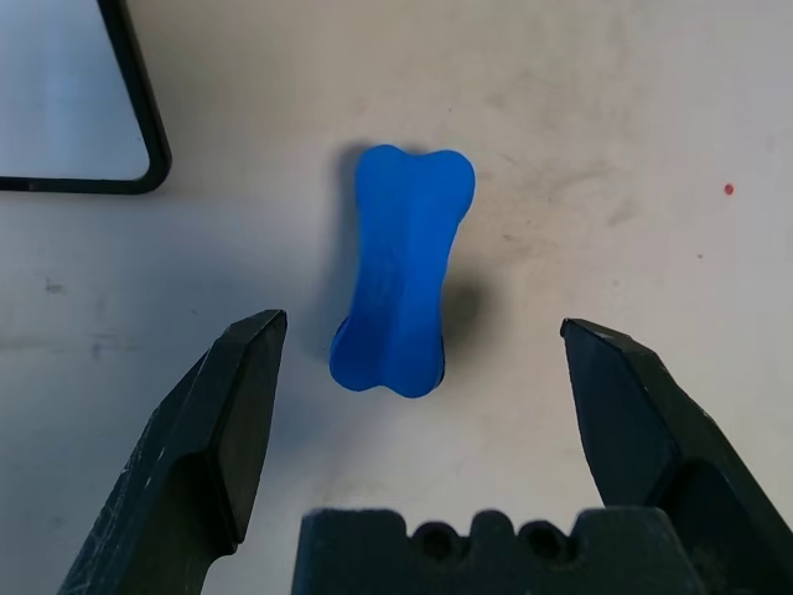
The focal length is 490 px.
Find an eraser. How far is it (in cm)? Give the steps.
Position in the image: (403, 286)
Edge pixels: (386, 386), (418, 154)
Size in pixels = √((418 - 386)² + (386 - 154)²) = 234 px
True size ≈ 6.4 cm
Distance from the camera = focal length · true size / size in pixels = 490 · 6.4 / 234 = 13.4 cm
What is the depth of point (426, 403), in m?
0.15
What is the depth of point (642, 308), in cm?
15.2
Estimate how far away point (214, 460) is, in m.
0.07
